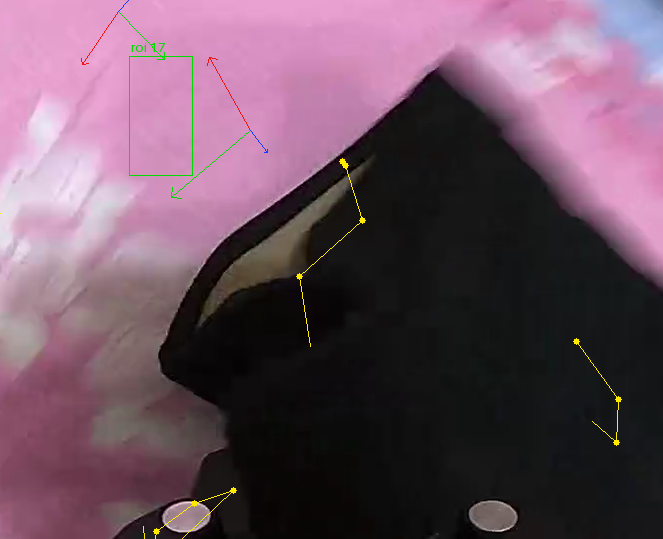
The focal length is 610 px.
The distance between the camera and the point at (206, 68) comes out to 18.3 centimeters.
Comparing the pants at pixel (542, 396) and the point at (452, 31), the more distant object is the point at (452, 31).
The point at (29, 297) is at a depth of 12.8 centimeters.
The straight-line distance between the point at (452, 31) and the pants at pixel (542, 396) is 16.2 centimeters.
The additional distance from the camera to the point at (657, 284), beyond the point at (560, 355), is 3.3 centimeters.
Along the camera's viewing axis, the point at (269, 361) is 13.4 centimeters out.
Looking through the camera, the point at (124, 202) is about 14.9 centimeters away.
